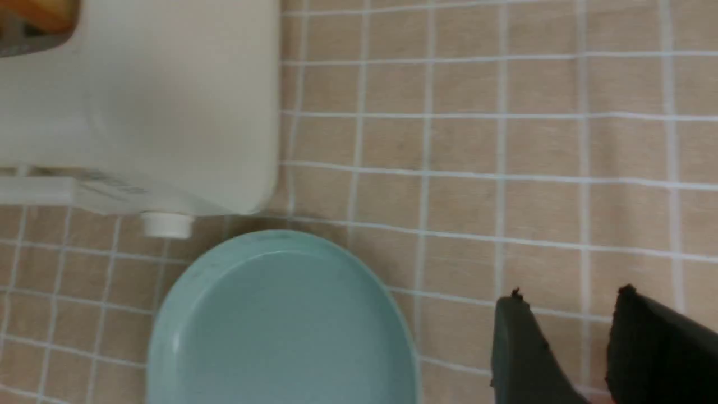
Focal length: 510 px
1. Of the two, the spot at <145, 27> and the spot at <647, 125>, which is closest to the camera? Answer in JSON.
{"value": "spot at <145, 27>"}
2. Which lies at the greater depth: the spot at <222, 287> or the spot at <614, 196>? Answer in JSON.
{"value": "spot at <222, 287>"}
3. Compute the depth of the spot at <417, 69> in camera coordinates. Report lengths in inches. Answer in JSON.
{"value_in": 14.3}
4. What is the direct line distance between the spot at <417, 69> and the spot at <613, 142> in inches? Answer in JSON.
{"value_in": 5.4}
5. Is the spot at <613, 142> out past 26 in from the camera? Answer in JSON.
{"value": false}
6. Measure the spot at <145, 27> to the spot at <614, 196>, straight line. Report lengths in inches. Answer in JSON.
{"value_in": 10.7}
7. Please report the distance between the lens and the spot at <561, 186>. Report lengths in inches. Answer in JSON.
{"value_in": 12.5}
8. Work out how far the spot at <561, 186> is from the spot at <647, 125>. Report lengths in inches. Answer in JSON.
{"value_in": 2.4}
